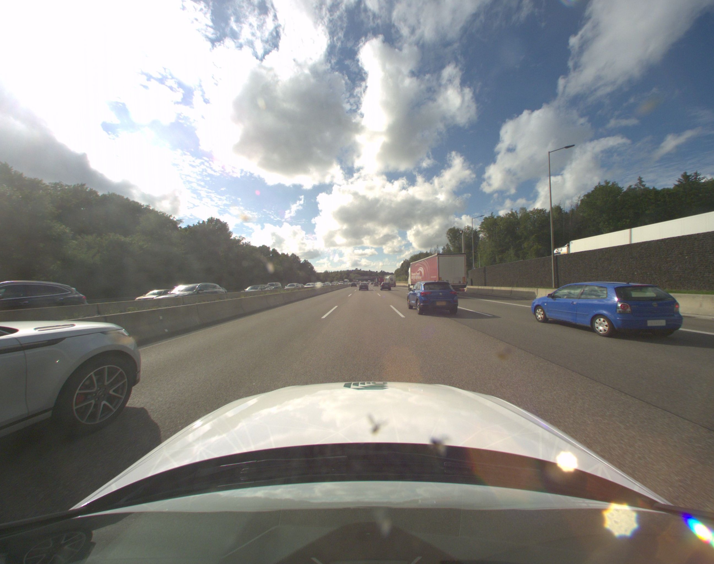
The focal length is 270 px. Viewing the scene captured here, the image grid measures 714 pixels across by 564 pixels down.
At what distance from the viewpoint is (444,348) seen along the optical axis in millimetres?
5891

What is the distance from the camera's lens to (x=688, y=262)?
13795 millimetres

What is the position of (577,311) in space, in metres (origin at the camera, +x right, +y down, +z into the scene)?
(6.31, 0.88, 7.84)

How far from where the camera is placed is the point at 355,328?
883 cm

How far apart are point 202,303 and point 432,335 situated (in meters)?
8.76

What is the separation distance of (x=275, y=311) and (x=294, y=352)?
9.39m

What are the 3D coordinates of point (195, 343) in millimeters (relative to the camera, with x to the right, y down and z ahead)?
(-4245, 1598, 6829)

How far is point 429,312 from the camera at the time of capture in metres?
10.9

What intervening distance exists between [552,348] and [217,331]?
9.26 m

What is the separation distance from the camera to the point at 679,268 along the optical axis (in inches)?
558

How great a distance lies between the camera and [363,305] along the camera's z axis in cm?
1742

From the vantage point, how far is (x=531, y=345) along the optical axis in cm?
607

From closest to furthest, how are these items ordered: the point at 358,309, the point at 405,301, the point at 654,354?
the point at 654,354, the point at 358,309, the point at 405,301

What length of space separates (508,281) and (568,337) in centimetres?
2714

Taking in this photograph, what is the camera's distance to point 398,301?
2014 centimetres

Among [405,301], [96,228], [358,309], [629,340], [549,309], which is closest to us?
[629,340]

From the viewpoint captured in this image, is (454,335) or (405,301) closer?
(454,335)

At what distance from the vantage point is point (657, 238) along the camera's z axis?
18.3 m

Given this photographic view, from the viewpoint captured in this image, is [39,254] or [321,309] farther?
[39,254]

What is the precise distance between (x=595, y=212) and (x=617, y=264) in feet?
224

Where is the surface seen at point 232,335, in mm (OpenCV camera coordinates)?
(-3784, 1598, 7819)

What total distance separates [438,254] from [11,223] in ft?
145

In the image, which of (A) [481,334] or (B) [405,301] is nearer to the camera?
(A) [481,334]
